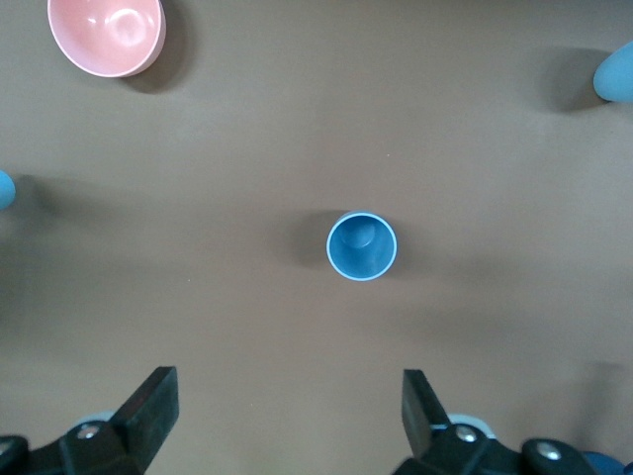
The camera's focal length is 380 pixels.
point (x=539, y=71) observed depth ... 18.9 inches
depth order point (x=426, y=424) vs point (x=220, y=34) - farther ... point (x=220, y=34)
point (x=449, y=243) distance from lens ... 21.0 inches
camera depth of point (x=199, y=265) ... 22.0 inches
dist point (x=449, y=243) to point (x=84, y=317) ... 22.0 inches
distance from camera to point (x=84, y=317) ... 23.1 inches
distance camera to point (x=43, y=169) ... 21.3 inches
